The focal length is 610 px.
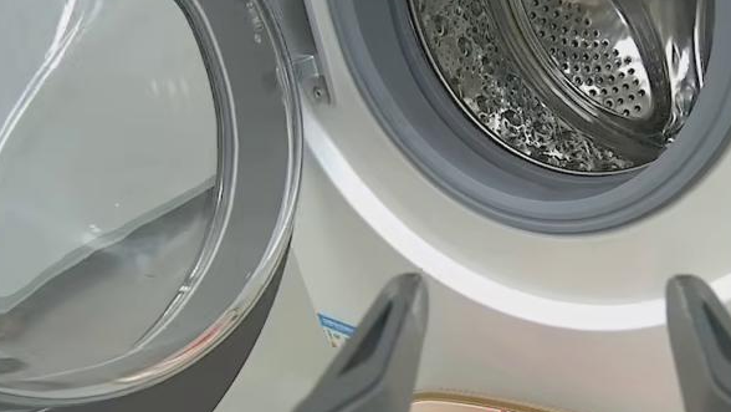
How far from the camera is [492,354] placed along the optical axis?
52.8cm

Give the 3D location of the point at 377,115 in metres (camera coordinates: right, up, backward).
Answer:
(0.011, 0.072, -0.506)

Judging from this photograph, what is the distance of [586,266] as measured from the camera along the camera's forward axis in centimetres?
43.4

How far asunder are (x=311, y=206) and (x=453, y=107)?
0.540 feet

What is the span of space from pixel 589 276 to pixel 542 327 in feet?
0.20

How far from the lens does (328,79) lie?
0.52 m

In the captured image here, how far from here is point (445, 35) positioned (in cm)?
66.1

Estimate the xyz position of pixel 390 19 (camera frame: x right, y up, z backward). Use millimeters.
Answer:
(21, 146, -499)

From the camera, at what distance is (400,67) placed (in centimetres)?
50.7

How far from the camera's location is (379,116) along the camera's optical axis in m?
0.51

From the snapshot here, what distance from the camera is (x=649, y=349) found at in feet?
1.33

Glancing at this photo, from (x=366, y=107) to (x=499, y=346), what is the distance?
0.23m

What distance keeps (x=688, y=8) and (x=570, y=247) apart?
0.35 meters

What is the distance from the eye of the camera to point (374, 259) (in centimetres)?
57.6

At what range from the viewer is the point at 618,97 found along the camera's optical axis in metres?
0.69

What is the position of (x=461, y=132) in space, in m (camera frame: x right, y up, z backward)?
(0.081, 0.062, -0.519)
